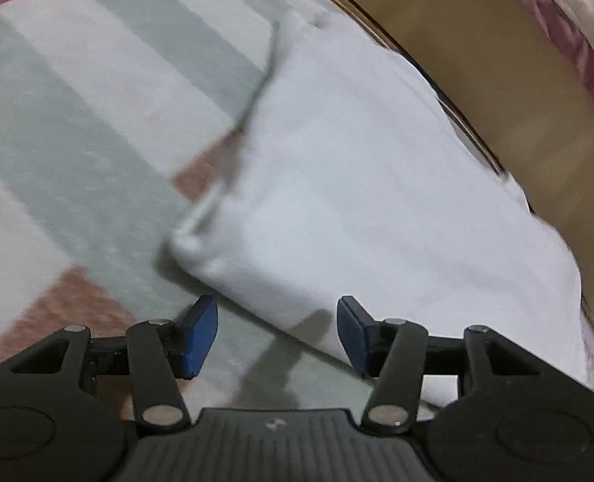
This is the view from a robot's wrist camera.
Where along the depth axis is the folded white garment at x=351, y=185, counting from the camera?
~21.8 centimeters

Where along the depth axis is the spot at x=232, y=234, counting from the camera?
~16.5 centimeters

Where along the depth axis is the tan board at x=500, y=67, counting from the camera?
~43.2 centimeters

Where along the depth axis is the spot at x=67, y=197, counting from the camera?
~14.8 centimeters

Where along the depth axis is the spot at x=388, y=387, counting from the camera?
~7.4 centimeters

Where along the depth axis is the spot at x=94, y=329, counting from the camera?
~13.5 centimeters

